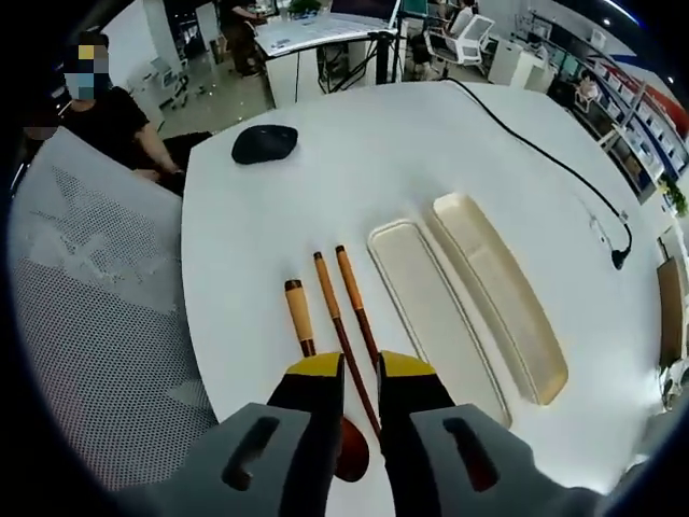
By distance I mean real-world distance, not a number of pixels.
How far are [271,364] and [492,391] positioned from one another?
0.648 feet

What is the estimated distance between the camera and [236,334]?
179mm

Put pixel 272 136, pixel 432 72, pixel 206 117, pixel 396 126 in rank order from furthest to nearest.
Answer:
pixel 206 117 → pixel 432 72 → pixel 396 126 → pixel 272 136

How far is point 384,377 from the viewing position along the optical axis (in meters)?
0.084

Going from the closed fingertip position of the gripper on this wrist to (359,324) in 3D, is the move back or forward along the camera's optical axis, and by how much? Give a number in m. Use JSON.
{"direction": "forward", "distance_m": 0.056}

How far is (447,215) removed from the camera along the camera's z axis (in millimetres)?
214

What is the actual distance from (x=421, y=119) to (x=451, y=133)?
0.179 feet

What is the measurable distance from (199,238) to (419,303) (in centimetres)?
25.0

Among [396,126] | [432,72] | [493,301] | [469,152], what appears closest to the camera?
[493,301]

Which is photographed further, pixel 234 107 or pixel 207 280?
pixel 234 107

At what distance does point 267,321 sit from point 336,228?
0.111m

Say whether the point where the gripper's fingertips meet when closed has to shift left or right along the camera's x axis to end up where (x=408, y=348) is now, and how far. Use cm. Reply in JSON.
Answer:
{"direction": "right", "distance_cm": 3.2}

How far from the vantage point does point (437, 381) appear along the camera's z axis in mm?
76

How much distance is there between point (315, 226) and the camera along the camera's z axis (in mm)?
227

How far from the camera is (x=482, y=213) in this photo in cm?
20.1

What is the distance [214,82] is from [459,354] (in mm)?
4562

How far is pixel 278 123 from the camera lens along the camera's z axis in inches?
12.52

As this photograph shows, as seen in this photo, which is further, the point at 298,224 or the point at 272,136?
the point at 272,136

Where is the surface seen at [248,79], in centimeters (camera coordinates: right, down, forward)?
(-155.6, -248.4, 230.4)

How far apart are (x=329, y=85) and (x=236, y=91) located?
57.19 inches

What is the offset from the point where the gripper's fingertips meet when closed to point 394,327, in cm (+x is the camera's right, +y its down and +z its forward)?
(2.1, 0.8, 5.4)

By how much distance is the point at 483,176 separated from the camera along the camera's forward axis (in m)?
0.260

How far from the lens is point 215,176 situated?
270mm

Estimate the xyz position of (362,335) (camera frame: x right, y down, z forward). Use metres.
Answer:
(0.005, 0.069, 0.180)

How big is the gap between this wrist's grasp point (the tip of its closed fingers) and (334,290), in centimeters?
7.9

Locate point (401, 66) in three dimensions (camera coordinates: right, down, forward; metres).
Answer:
(0.385, -1.599, 1.458)

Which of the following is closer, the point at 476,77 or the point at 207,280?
the point at 207,280
